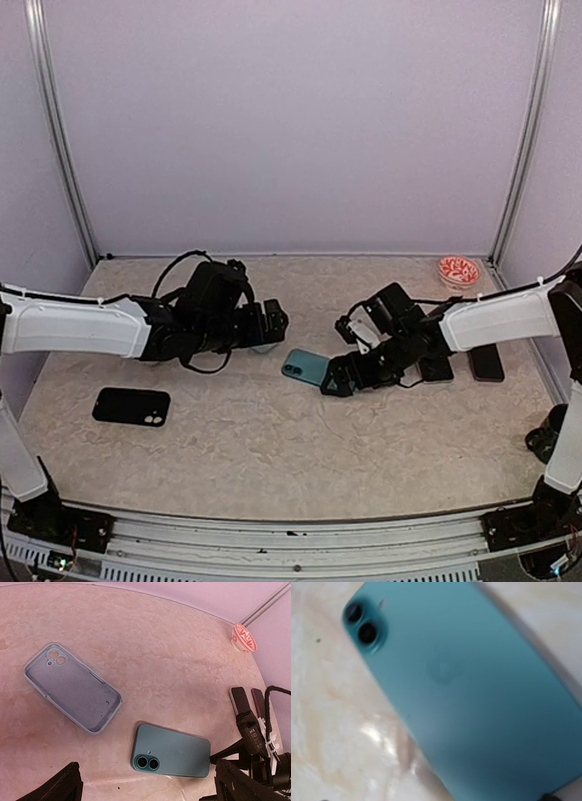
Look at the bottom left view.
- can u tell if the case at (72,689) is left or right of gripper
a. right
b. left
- b. left
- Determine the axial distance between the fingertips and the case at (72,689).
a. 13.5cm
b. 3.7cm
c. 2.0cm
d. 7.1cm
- a. 13.5cm
